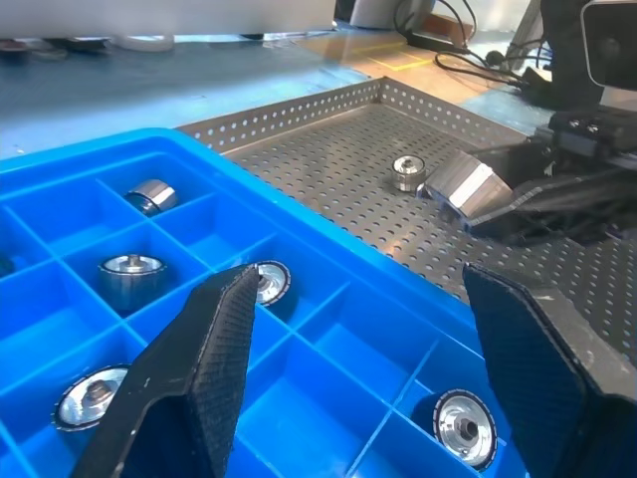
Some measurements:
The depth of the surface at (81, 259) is 20.3 centimeters.
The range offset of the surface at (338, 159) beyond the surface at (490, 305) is 33.1 centimeters.
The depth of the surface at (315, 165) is 39.9 centimeters.
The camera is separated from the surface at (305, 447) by 17.9 centimeters.
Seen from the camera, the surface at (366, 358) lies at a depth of 22.4 centimeters.
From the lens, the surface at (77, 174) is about 23.6 centimeters away.
